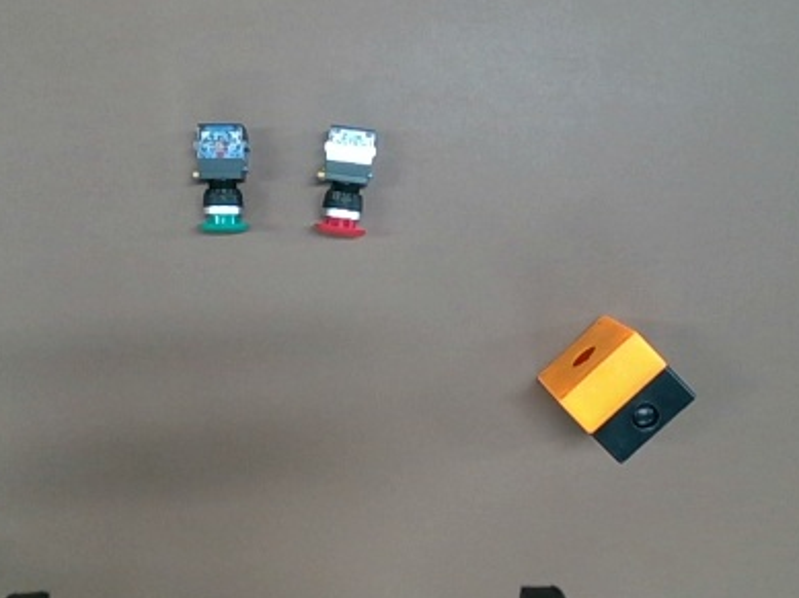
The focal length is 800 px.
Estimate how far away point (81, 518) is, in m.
0.650
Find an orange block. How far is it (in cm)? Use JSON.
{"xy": [606, 366], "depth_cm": 54.1}
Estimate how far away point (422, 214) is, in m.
0.602
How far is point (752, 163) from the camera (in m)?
0.587
